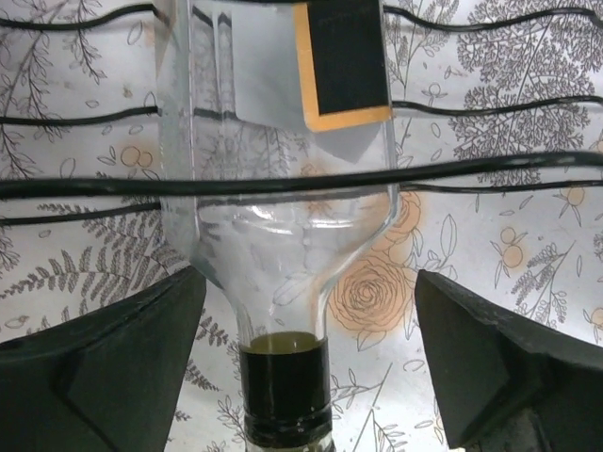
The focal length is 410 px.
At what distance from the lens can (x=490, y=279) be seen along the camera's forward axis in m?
0.200

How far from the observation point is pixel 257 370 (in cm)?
12.4

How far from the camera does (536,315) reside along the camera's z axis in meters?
0.203

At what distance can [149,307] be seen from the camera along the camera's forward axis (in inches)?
4.06

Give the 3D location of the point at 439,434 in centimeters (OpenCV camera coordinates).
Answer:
(6.9, 10.4, 19.7)

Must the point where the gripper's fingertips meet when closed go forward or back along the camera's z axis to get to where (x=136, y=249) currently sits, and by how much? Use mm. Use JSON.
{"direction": "forward", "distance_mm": 33}

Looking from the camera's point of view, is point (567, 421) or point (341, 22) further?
point (341, 22)

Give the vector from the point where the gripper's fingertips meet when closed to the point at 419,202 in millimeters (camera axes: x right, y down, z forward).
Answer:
(54, -32, 47)

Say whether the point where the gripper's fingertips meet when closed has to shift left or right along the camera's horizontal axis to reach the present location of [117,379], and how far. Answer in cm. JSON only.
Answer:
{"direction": "left", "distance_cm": 4.1}

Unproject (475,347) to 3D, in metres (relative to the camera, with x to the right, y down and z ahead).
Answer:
(0.042, 0.030, 0.097)

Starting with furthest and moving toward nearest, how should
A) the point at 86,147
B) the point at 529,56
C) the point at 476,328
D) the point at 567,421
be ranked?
the point at 529,56 → the point at 86,147 → the point at 476,328 → the point at 567,421

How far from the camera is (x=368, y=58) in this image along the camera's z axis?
0.115 meters

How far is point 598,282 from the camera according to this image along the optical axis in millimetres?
206

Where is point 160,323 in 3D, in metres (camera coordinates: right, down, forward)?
(-0.037, 0.026, 0.108)

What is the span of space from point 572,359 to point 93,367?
0.086 metres

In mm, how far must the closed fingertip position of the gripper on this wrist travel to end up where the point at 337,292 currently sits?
46

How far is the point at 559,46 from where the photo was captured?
0.203 m

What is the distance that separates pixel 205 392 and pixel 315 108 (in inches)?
5.54

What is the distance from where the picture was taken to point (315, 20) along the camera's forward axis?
4.24 inches

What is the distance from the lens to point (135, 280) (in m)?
0.182

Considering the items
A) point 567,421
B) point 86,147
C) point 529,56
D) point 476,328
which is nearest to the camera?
point 567,421

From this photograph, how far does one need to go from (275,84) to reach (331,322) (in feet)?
0.398

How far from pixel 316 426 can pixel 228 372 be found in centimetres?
7.2

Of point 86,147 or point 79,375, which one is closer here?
point 79,375

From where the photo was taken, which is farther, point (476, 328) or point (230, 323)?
point (230, 323)

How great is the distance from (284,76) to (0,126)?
14.2cm

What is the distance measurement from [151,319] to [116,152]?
10.6 cm
